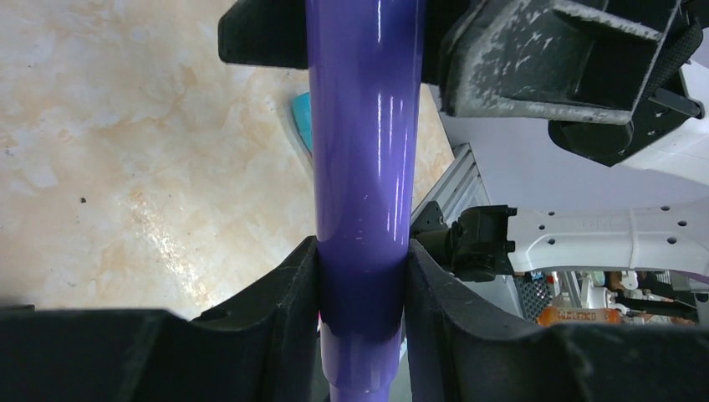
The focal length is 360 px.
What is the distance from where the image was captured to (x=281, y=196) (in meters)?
0.372

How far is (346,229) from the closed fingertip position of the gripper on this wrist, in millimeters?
40

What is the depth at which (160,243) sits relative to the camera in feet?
0.911

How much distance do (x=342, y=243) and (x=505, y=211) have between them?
37.8 centimetres

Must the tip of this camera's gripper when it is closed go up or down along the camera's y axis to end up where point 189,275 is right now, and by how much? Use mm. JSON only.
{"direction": "down", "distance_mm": 40}

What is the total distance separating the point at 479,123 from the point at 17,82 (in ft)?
2.226

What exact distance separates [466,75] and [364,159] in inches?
1.82

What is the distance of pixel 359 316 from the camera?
4.79 inches

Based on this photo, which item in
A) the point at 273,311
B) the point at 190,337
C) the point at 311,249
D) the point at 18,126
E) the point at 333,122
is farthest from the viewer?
the point at 18,126

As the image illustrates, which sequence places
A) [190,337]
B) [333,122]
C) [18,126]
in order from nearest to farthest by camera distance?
[190,337] → [333,122] → [18,126]

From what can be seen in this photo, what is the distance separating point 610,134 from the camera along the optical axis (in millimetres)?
213

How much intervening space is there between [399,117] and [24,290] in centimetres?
25.4

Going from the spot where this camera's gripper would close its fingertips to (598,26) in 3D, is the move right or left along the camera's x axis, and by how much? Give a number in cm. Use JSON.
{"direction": "right", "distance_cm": 5.9}

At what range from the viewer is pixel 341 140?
0.101m

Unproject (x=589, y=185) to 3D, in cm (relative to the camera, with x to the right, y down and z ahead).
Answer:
(42.7, -2.9, 66.7)

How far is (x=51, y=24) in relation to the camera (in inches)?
9.53

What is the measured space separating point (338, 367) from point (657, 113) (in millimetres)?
229

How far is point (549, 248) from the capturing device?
0.404 meters

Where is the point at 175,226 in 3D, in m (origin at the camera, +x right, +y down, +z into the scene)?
(-0.148, 0.020, 0.288)

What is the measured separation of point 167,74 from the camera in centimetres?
29.8

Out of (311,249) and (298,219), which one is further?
(298,219)

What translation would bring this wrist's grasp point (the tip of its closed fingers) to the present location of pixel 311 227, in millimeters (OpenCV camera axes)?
(-54, 9, 248)

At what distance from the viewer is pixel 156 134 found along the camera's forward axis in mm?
286

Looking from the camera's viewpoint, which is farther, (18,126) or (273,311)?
(18,126)

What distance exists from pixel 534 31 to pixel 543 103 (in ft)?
0.062

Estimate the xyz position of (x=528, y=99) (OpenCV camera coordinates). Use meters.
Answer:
(0.039, -0.023, 0.082)

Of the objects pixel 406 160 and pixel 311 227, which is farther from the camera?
pixel 311 227
